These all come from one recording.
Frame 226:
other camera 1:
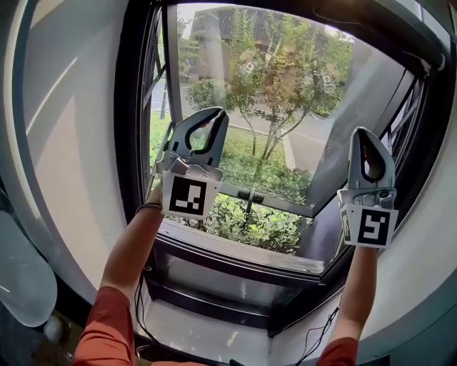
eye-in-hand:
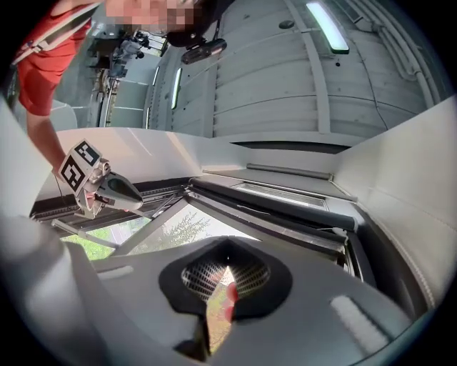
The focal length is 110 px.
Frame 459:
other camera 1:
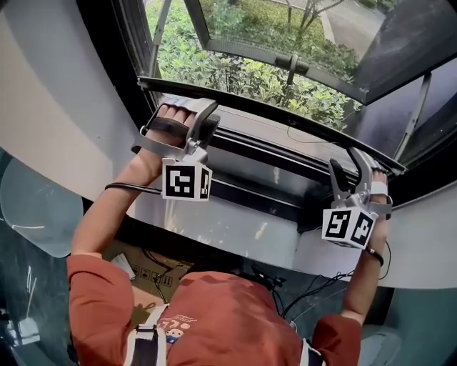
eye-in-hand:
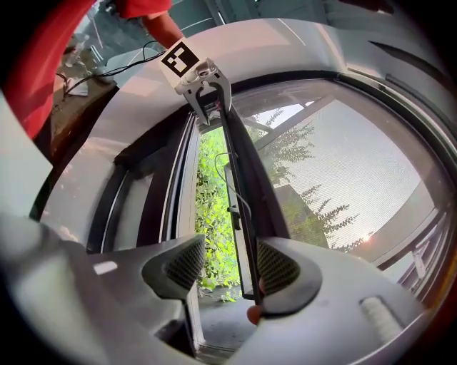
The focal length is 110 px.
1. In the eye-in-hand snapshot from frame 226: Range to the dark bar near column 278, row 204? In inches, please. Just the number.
11.9
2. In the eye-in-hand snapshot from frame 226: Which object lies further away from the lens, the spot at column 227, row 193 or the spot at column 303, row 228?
spot at column 227, row 193
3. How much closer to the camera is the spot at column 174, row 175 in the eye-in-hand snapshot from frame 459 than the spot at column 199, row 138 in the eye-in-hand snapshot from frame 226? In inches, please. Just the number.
15.0
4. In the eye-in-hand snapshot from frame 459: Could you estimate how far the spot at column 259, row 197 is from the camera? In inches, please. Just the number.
4.3
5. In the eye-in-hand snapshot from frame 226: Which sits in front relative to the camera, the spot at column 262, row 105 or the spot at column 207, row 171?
spot at column 207, row 171
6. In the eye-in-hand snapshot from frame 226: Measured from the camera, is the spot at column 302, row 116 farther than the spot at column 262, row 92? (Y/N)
N
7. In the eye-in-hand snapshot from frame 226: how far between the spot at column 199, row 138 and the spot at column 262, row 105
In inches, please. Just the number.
45.8
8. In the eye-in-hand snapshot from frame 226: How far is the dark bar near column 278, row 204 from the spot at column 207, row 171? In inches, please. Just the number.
18.4
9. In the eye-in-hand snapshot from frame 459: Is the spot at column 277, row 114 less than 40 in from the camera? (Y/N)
Y
